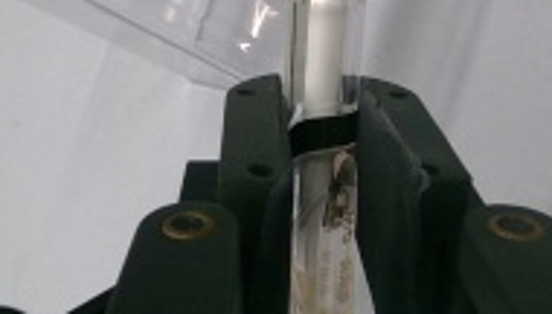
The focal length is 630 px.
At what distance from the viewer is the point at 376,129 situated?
0.318ft

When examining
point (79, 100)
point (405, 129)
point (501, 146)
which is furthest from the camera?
point (79, 100)

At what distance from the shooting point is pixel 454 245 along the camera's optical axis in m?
0.082

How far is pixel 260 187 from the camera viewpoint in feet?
0.264

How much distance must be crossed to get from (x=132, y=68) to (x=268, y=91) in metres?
0.150

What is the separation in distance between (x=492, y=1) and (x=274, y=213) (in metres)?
0.116

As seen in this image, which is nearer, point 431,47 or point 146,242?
point 146,242

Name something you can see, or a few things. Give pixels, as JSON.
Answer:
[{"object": "slim white-and-clear plastic pen", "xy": [323, 53]}]

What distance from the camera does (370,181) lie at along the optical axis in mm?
99

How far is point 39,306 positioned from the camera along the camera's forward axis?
0.246m

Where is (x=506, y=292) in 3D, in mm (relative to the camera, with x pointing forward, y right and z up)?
(64, 23, -13)

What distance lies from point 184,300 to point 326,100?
0.158 ft

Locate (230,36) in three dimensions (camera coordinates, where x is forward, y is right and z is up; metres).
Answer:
(0.219, -0.016, 0.042)

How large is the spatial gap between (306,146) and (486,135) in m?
0.077

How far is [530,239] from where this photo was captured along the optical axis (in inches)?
2.85

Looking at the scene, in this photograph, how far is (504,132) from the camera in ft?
0.522

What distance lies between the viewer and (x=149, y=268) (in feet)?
0.220
